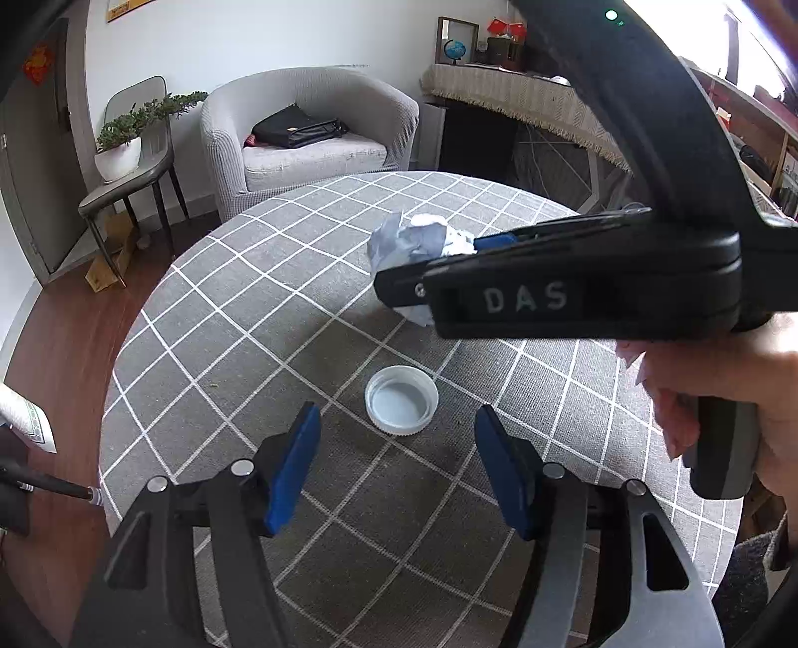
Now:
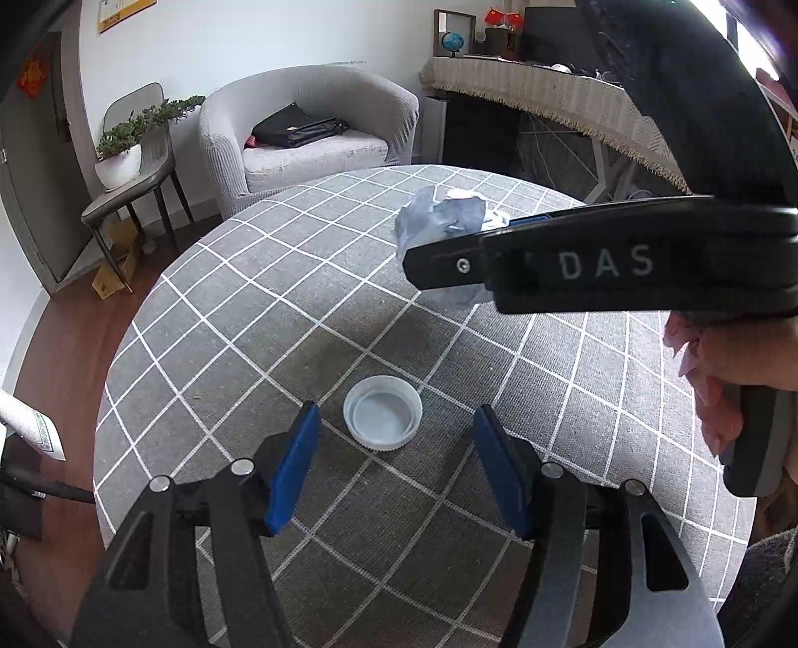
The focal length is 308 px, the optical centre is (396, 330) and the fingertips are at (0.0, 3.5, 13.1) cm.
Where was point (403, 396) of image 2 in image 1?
[418, 386]
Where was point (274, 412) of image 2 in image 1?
[294, 400]
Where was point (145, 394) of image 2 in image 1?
[157, 381]
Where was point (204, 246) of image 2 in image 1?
[215, 240]
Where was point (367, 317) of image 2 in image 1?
[381, 312]
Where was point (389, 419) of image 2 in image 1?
[406, 406]
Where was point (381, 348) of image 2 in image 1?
[395, 341]
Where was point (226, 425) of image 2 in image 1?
[245, 412]
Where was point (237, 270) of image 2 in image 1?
[251, 264]
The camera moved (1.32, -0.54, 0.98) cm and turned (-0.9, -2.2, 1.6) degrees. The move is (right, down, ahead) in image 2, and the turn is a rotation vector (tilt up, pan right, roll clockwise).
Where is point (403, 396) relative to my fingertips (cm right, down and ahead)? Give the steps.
In image 1: (418, 386)
Lens distortion: small
Corrected for the turn = (418, 386) rotated by (0.9, 2.2, -1.6) degrees = (431, 380)
Disparity in x = 431 - 403 = 28 px
Pixels from centre = 431 - 396 = 35 px
Depth = (focal length × move right - pixels from centre × move ahead) / disparity = (308 × 1.32 - 35 × 0.98) / 28 = (406.56 - 34.3) / 28 = 372.26 / 28 = 13.3 cm
Right of the camera = (x - centre x) × depth / focal length = (403 - 396) × 13.3 / 308 = 0.3 cm
Down from the camera = (y - centre y) × depth / focal length = (396 - 330) × 13.3 / 308 = 2.9 cm
Offset = (right, down, depth) - fingertips = (0.3, 2.9, 13.3) - (0.0, 3.5, 13.1) = (0.3, -0.6, 0.2) cm
Between the fingers? yes
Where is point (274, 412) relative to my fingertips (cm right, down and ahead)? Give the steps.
In image 1: (294, 400)
Lens distortion: too large to triangulate
Depth by eye ≈ 12.4 cm
Right of the camera ≈ -5.4 cm
Down from the camera ≈ 3.6 cm
Offset = (right, down, depth) - fingertips = (-5.4, 3.6, 12.4) - (0.0, 3.5, 13.1) = (-5.4, 0.1, -0.7) cm
Between the fingers? no
